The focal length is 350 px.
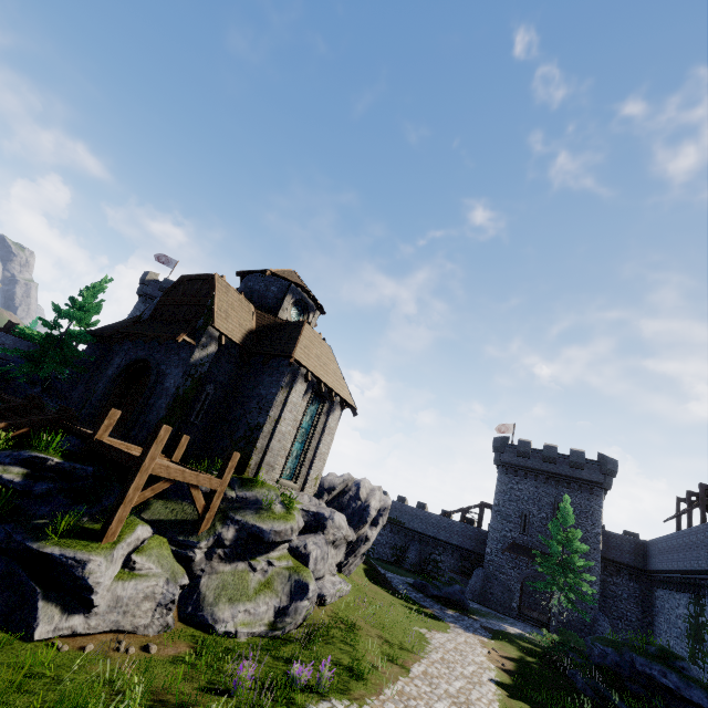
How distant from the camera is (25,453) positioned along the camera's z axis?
9.99m

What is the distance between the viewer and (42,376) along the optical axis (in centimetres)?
2181

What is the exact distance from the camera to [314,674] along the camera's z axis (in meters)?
10.3

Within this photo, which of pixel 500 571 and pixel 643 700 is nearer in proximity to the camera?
pixel 643 700

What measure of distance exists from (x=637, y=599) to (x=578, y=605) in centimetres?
600

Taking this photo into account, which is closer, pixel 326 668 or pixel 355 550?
pixel 326 668

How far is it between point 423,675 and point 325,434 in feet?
35.8

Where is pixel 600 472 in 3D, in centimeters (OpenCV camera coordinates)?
(2497, 1206, 3591)

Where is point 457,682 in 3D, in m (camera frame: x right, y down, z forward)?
(3.93, 12.47, 13.46)

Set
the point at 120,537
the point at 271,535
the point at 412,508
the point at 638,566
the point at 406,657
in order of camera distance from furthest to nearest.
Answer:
the point at 412,508
the point at 638,566
the point at 406,657
the point at 271,535
the point at 120,537

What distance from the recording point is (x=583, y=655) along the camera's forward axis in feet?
67.4

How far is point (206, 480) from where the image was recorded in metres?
11.8

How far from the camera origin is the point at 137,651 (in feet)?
27.9

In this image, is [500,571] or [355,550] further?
[500,571]

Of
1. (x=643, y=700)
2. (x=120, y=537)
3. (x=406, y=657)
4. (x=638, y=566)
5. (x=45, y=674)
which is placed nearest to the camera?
(x=45, y=674)

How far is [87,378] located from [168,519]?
18526mm

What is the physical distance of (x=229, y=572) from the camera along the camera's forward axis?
11.9 m

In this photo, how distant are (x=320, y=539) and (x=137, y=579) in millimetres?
7474

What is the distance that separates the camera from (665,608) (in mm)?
28453

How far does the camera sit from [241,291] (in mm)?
20656

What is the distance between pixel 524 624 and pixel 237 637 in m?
32.5

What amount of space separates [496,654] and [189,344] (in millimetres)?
23252

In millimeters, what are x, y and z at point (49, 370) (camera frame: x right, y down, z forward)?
(-18551, 976, 21547)
